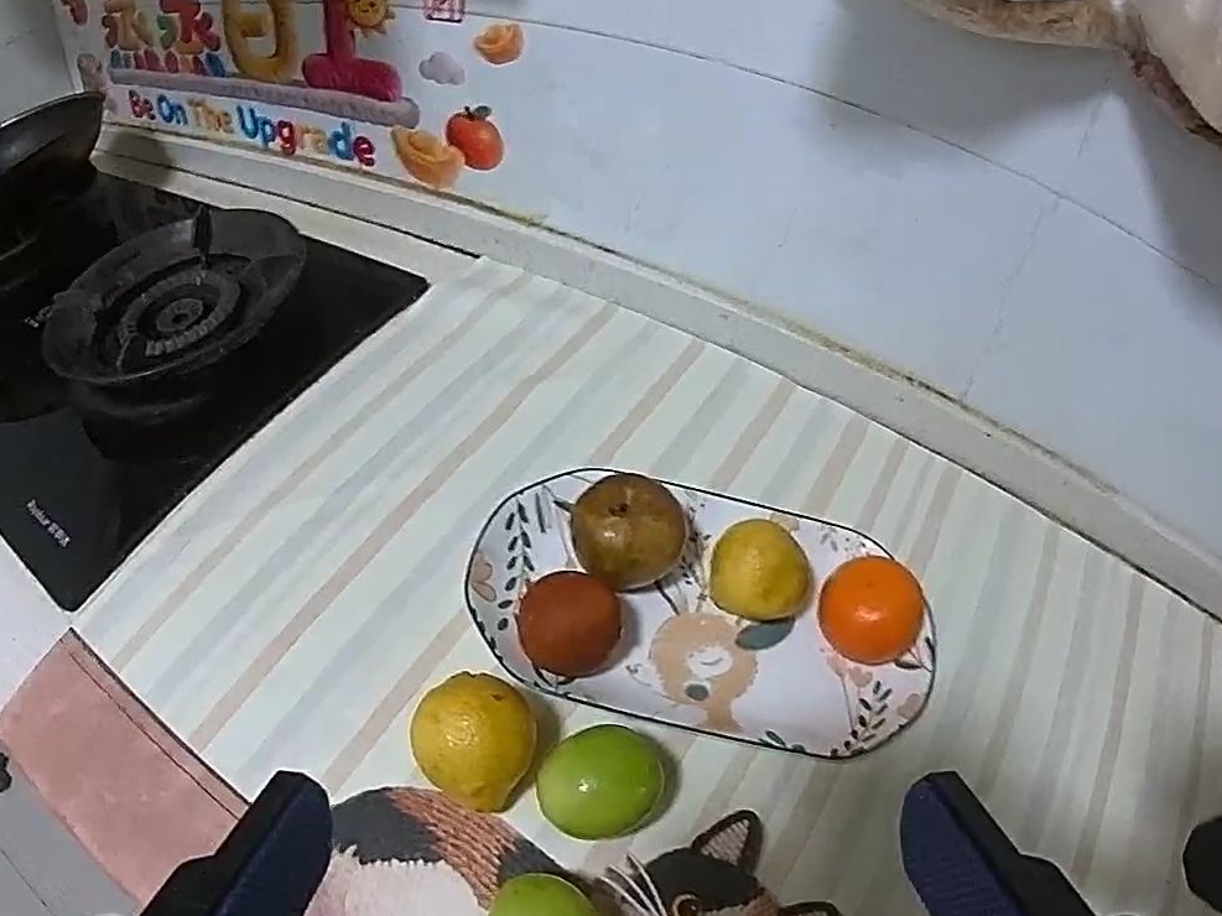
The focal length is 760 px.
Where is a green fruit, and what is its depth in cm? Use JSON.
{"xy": [602, 781], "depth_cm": 34.4}
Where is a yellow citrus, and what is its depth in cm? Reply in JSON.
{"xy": [759, 567], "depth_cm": 40.8}
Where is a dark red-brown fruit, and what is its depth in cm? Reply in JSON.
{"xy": [567, 623], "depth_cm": 38.1}
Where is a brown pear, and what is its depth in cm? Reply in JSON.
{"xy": [629, 530], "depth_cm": 40.8}
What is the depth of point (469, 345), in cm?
57.4
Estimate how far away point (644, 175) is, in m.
0.516
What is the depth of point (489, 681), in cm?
36.3
